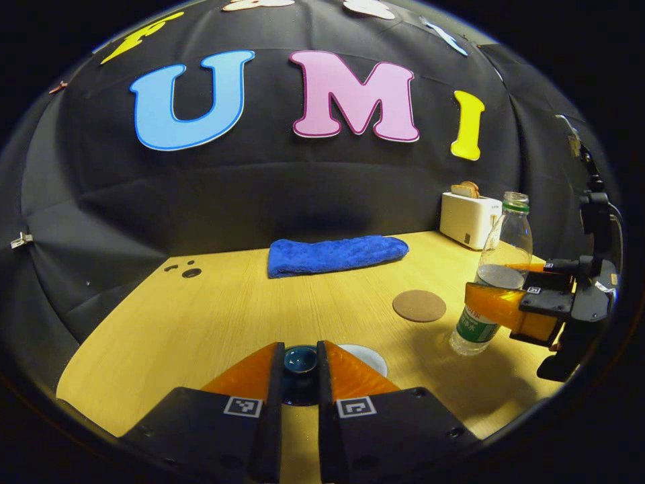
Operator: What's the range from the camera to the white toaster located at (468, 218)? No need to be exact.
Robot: 0.53 m
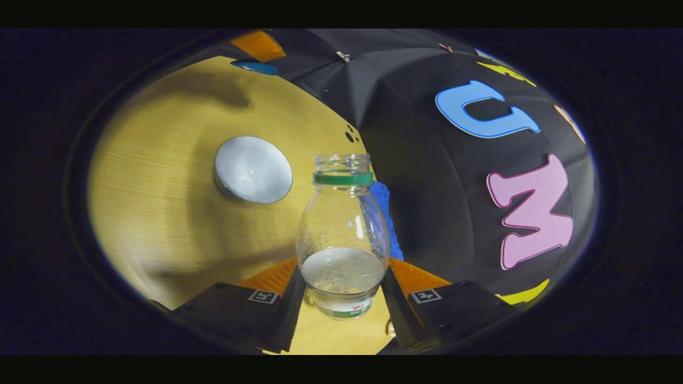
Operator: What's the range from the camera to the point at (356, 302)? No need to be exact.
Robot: 0.11 m
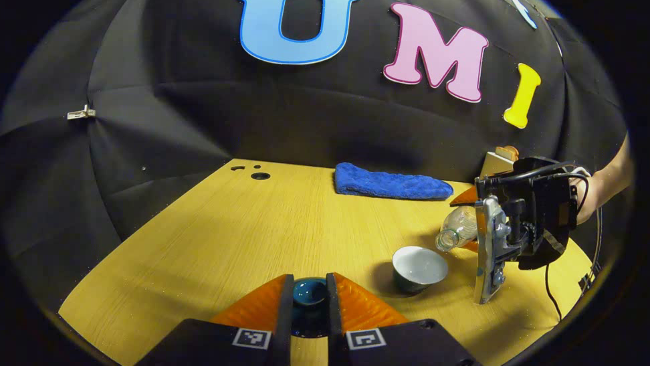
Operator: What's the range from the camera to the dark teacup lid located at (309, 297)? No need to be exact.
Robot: 0.11 m
